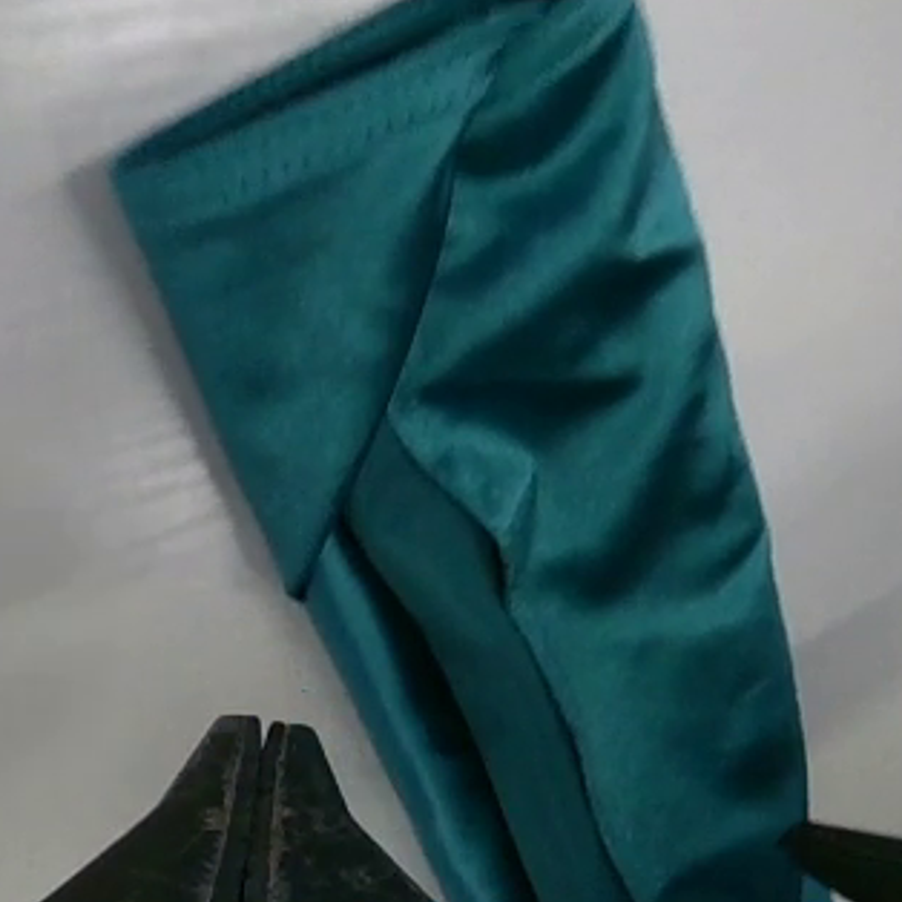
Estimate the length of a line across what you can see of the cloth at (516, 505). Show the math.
Real span ≈ 8.8 cm
Edge pixels: (299, 597), (734, 415)
Apparent span = √((734 − 299)² + (597 − 415)²) = 472 px
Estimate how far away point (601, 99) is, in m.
0.172
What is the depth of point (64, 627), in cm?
18.3
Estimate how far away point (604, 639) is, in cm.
21.3
